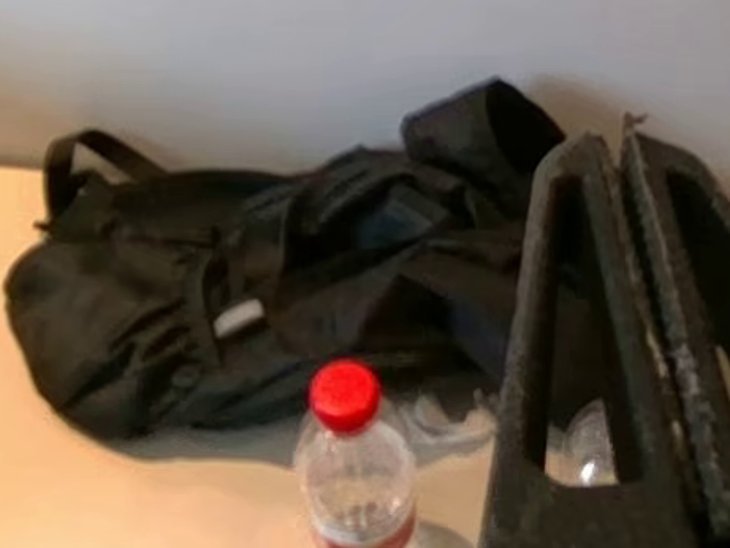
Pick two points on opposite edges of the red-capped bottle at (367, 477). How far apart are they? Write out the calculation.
True span ≈ 6.2 cm
Edges: (304, 495), (414, 464)
Span in pixels = √((414 - 304)² + (495 - 464)²) = 114 px
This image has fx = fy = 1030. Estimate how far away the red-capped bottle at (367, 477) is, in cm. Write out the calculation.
Distance from the camera = focal length · true span / span in pixels = 1030 · 6.2 / 114 = 56.0 cm
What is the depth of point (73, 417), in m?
0.69
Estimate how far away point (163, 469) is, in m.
0.70
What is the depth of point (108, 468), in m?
0.70
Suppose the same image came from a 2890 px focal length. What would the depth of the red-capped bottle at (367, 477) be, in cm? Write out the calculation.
Distance from the camera = focal length · true span / span in pixels = 2890 · 6.2 / 114 = 157.2 cm
